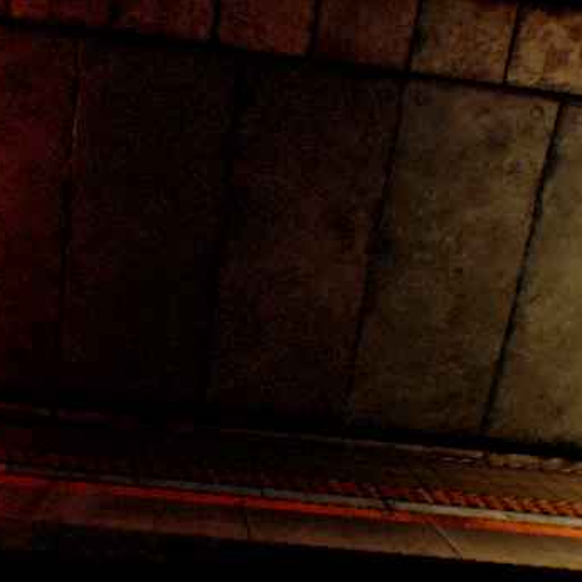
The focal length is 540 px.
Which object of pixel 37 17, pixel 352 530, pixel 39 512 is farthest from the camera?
pixel 37 17

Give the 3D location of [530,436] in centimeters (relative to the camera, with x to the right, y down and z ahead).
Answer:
(333, 213, 827)

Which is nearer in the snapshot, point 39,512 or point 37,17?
point 39,512

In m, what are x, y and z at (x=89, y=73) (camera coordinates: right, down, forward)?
(-2.48, -2.63, 6.53)

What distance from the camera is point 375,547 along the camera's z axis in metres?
5.08

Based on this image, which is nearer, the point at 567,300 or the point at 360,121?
the point at 360,121

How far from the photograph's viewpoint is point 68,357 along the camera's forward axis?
6796 mm

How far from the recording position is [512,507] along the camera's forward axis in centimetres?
654

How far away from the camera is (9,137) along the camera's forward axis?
6407 millimetres

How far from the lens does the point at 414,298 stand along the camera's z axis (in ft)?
25.2

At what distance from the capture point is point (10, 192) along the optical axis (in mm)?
6458

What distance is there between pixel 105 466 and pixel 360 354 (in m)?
3.76

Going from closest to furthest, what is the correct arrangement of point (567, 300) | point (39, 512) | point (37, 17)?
point (39, 512)
point (37, 17)
point (567, 300)

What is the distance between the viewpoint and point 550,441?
8336 mm

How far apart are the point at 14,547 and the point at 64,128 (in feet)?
16.0

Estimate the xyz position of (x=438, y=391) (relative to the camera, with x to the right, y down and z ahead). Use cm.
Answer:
(198, 144, 792)

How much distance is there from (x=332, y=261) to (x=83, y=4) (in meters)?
4.35

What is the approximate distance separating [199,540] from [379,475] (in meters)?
2.87

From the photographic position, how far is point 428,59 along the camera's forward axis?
733cm

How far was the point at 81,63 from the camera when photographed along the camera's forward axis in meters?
6.50

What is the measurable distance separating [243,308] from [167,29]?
11.5 ft

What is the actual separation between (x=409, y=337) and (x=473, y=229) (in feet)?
5.27

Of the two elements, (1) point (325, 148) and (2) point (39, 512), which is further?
(1) point (325, 148)
